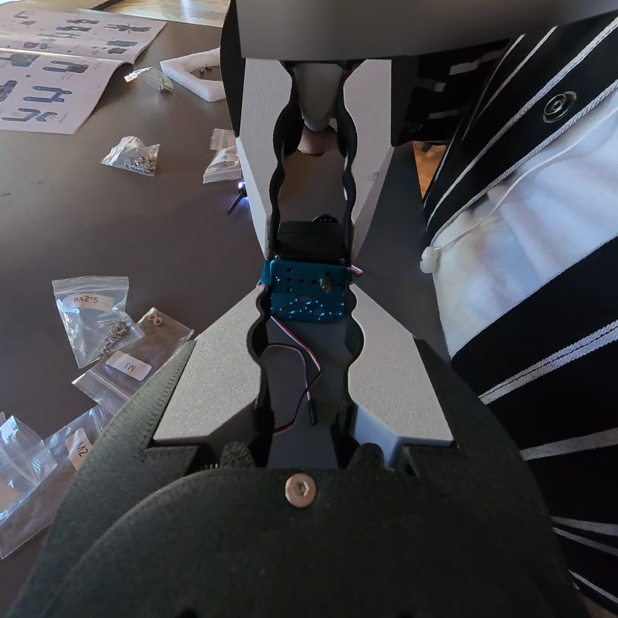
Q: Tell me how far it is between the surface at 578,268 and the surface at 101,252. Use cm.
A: 30.3 centimetres
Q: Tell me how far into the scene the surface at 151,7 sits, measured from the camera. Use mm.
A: 3590 millimetres
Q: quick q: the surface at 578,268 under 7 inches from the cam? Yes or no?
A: yes
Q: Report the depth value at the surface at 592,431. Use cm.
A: 11.0 centimetres
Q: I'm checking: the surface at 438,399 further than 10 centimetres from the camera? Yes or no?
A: no
